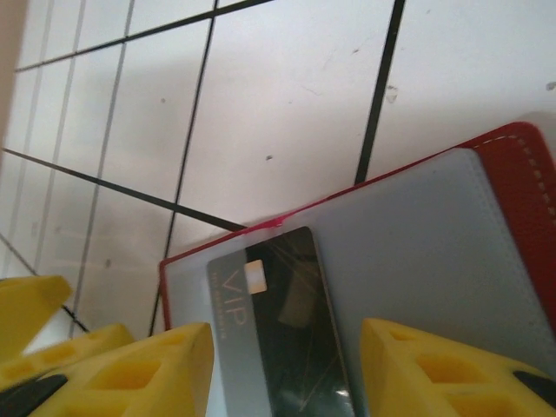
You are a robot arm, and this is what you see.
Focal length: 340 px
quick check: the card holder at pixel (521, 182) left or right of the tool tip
right
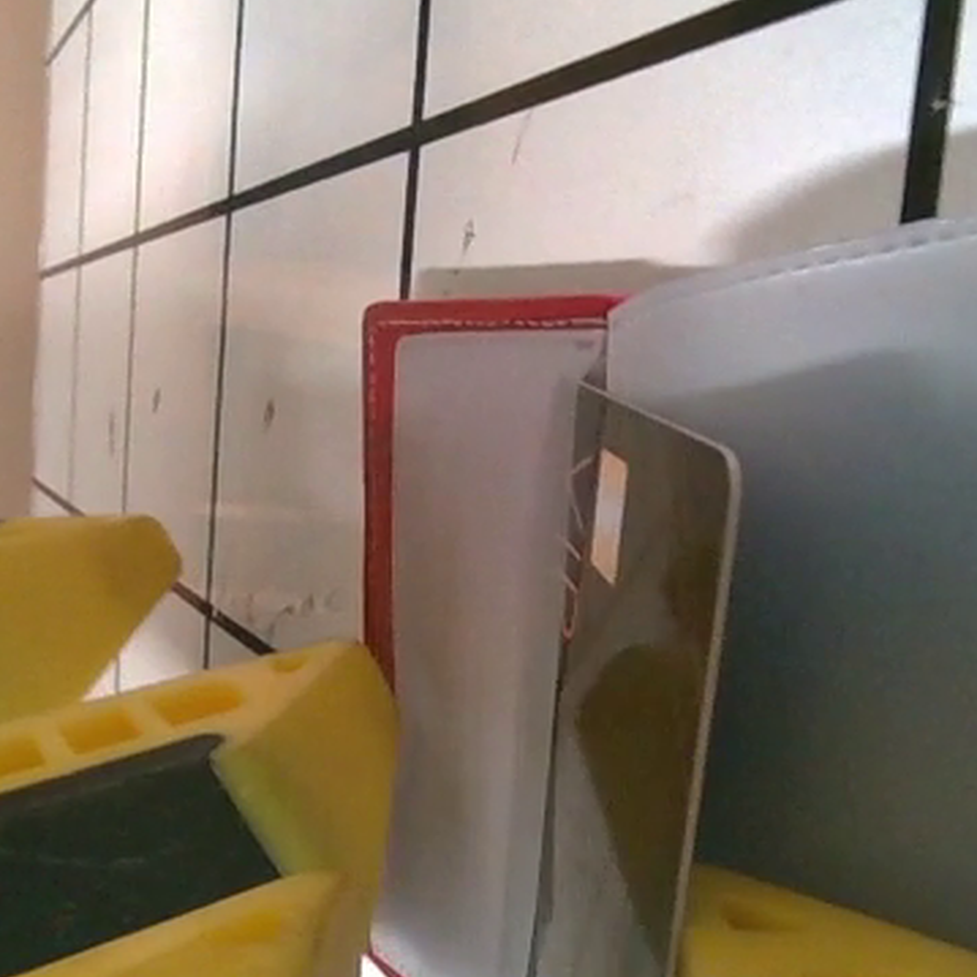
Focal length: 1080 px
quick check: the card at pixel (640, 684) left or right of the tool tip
right
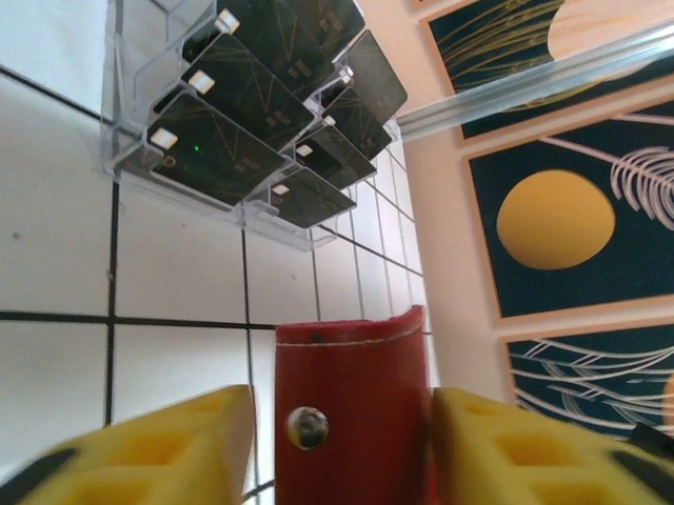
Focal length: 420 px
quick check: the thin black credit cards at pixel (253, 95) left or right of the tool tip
left
